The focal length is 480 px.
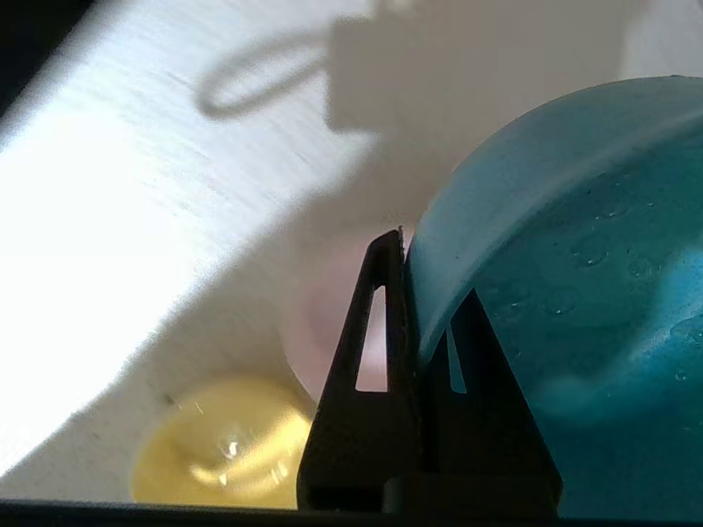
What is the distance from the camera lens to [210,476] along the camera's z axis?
32.9cm

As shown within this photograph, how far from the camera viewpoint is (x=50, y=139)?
27.3cm

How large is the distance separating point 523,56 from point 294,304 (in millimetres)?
219

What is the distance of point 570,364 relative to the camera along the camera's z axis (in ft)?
0.507

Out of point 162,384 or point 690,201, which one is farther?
point 162,384

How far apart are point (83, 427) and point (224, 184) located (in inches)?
7.39

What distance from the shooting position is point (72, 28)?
0.831 ft

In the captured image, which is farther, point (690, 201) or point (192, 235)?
point (192, 235)

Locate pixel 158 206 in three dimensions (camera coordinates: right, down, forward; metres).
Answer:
(-0.116, -0.034, 0.291)

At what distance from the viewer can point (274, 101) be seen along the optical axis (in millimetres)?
285

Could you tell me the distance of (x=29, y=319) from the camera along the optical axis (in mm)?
294

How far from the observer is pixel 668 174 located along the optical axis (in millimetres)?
126

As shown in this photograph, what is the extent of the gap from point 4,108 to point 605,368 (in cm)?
31.4

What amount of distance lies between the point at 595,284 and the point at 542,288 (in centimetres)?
1.6

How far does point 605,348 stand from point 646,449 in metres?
0.033

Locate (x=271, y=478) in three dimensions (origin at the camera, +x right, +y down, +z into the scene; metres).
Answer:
(-0.057, 0.152, 0.337)

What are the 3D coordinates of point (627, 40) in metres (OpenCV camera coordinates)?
(0.186, -0.150, 0.319)

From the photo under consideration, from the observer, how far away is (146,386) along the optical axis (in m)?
0.313

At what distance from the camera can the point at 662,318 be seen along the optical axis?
148 millimetres

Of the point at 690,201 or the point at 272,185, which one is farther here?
the point at 272,185

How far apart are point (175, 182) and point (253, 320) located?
9.7 cm
